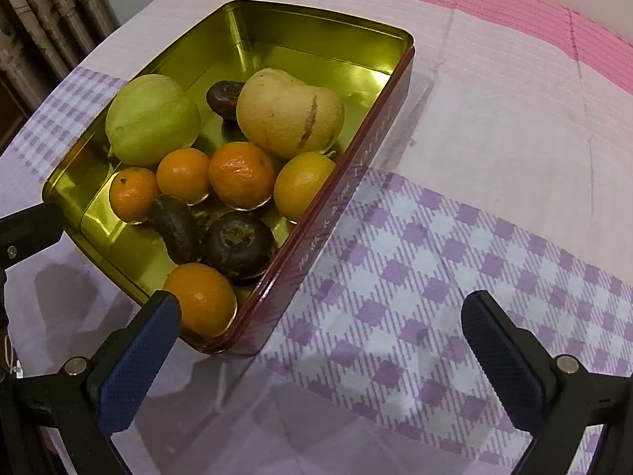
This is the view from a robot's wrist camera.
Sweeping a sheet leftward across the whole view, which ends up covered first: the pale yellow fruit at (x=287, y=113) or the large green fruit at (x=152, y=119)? The pale yellow fruit.
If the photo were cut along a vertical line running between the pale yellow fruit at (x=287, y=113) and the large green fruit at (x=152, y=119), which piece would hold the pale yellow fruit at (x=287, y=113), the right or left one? Right.
